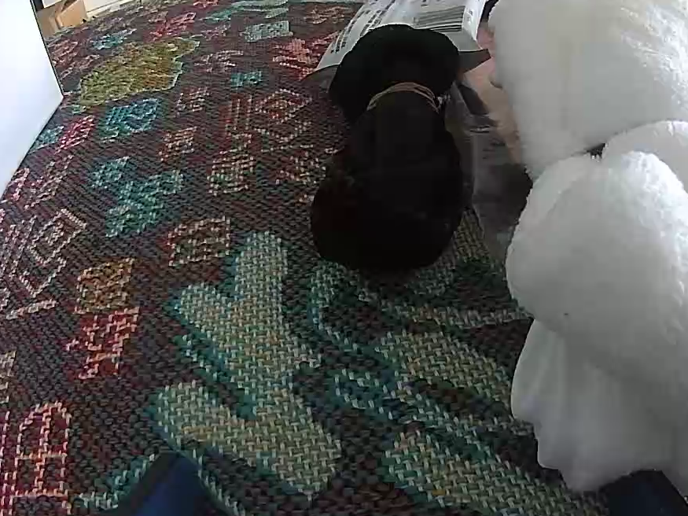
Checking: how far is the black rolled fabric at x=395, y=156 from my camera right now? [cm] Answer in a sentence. The z-distance from the camera to the black rolled fabric at x=395, y=156 is 12.9 cm.
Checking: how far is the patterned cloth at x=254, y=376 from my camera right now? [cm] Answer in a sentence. The z-distance from the camera to the patterned cloth at x=254, y=376 is 12.7 cm.
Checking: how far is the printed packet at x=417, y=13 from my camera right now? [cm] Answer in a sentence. The z-distance from the camera to the printed packet at x=417, y=13 is 21.0 cm.
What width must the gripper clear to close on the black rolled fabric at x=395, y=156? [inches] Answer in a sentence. The estimated width of the black rolled fabric at x=395, y=156 is 1.5 in.
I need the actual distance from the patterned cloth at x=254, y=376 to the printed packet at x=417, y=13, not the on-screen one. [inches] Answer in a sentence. Taking depth into account, the patterned cloth at x=254, y=376 and the printed packet at x=417, y=13 are 7.7 in apart.
